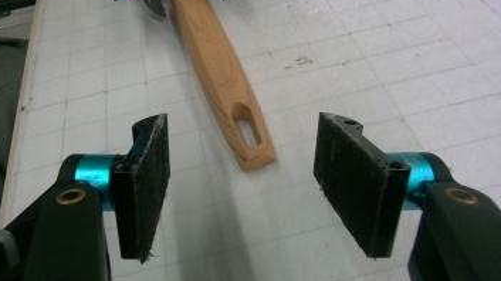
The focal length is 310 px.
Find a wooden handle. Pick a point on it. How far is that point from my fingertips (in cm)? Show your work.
Where the fingertips would meet: at (236, 143), depth ≈ 11.2 cm
Wooden handle: at (220, 73), depth ≈ 14.9 cm
Ahead = object depth - fingertip depth = 14.9 - 11.2 = 3.7 cm
Right of the fingertips ≈ -0.4 cm
Down from the fingertips ≈ -3.2 cm
Total distance = √(ahead² + right² + down²) = √(3.7² + (-0.4)² + (-3.2)²) = 4.9 cm
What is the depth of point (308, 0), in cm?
19.4
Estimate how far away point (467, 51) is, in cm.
15.8
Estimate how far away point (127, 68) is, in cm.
18.3
